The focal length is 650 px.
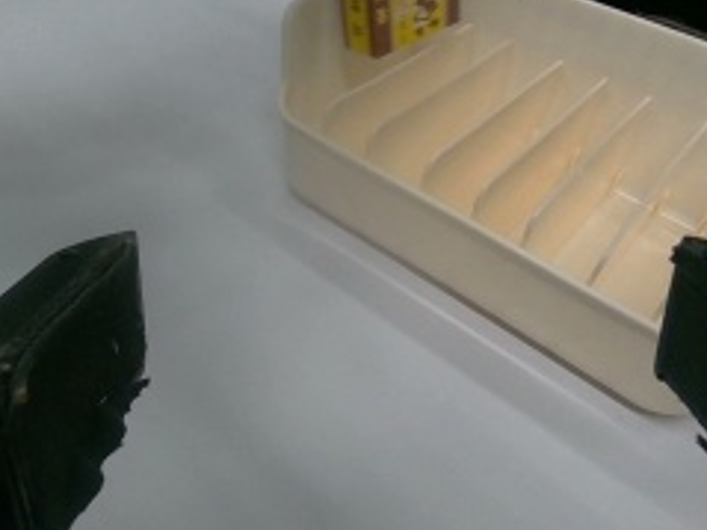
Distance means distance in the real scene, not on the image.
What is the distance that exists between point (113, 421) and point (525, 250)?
0.195m

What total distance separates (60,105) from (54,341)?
13.61 inches

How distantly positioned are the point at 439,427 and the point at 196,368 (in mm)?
96

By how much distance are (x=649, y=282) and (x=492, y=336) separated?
87mm

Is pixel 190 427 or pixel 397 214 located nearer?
pixel 190 427

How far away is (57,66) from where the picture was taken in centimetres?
39.4

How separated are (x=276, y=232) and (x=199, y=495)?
132 millimetres

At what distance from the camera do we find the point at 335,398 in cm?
25.0

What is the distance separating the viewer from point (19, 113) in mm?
356

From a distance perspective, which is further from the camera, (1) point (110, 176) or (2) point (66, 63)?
(2) point (66, 63)

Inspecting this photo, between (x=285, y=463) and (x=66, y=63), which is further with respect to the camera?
(x=66, y=63)

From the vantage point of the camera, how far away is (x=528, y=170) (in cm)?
28.0

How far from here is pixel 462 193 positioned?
0.289 metres

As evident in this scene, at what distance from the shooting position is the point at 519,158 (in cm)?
26.8

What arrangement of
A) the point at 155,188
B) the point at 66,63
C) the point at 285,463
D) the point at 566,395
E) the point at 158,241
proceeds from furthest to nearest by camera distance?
the point at 66,63 > the point at 155,188 > the point at 158,241 > the point at 566,395 > the point at 285,463

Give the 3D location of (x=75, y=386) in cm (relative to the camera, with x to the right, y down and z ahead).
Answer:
(-3.1, 1.3, 7.1)

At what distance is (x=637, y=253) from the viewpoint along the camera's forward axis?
1.046 ft

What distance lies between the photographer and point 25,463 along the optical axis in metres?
0.063

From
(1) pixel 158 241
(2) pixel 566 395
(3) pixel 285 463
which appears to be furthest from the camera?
(1) pixel 158 241

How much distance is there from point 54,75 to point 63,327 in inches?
14.75

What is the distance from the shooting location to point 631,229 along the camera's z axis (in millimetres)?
304

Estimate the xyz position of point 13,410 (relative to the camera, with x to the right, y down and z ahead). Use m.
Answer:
(-0.033, 0.014, 0.061)

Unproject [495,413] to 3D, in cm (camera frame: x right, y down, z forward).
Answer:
(5.5, 5.7, 25.3)
